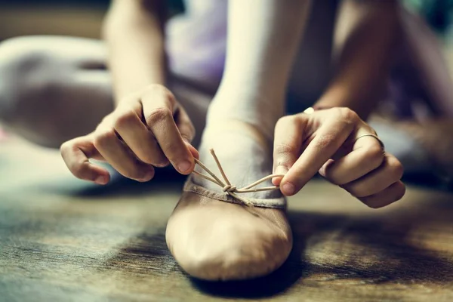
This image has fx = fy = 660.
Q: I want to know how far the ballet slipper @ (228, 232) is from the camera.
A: The camera sees the ballet slipper @ (228, 232) at a depth of 0.381 m.
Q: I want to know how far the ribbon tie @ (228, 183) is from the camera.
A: The camera sees the ribbon tie @ (228, 183) at a depth of 0.421 m.
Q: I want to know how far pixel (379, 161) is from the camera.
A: The camera sees pixel (379, 161) at a depth of 0.408 m.
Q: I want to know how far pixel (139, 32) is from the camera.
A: The camera sees pixel (139, 32) at a depth of 0.591 m.
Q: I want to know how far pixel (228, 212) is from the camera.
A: The camera sees pixel (228, 212) at a depth of 0.407 m.
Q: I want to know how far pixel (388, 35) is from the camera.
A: The camera sees pixel (388, 35) at a depth of 0.569 m.
